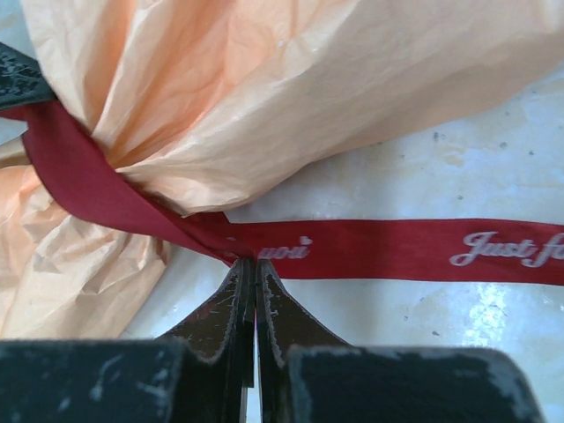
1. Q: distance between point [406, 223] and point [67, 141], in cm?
13.6 cm
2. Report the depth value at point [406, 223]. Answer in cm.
16.2 cm
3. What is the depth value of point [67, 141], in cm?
13.4 cm
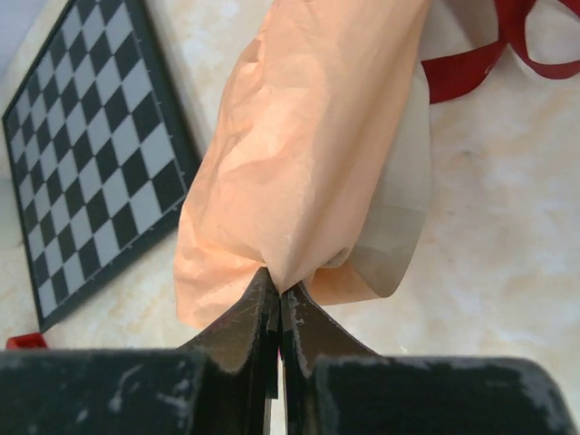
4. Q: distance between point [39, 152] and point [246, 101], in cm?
43.4 cm
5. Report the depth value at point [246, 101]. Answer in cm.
14.6 cm
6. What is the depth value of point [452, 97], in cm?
21.0 cm
